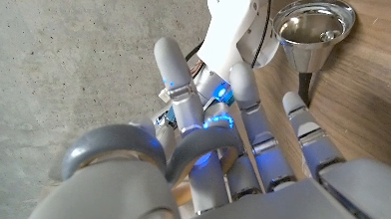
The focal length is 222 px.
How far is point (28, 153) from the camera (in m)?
0.963
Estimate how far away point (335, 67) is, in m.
0.250
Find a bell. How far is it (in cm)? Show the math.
Pixel: (311, 22)
Endpoints: (273, 20), (329, 54)
Span in pixels = √((329 − 273)² + (54 − 20)²) = 66 px
Real span ≈ 7.0 cm
Distance = focal length × real span / span in pixels = 222 × 7.0 / 66 = 23.5 cm
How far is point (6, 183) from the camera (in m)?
1.017
